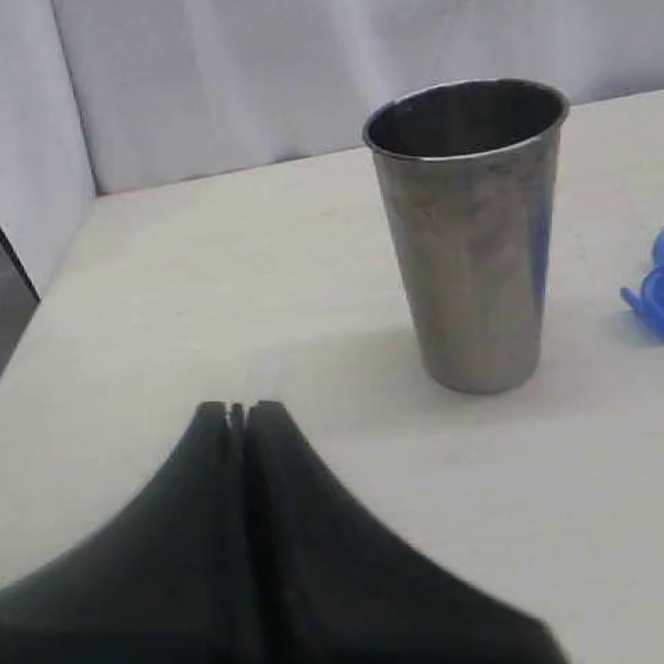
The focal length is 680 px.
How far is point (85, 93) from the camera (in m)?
0.62
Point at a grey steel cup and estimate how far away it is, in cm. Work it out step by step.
Pixel: (489, 280)
Edge pixels: (435, 378), (470, 80)
Apparent span = sqrt((470 - 435)^2 + (378 - 80)^2) = 300 px
Physical span ≈ 15.3 cm
Distance from the camera = focal length * physical span / apparent span = 680 * 15.3 / 300 = 34.7 cm
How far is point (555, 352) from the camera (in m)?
0.37
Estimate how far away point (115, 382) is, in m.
0.43
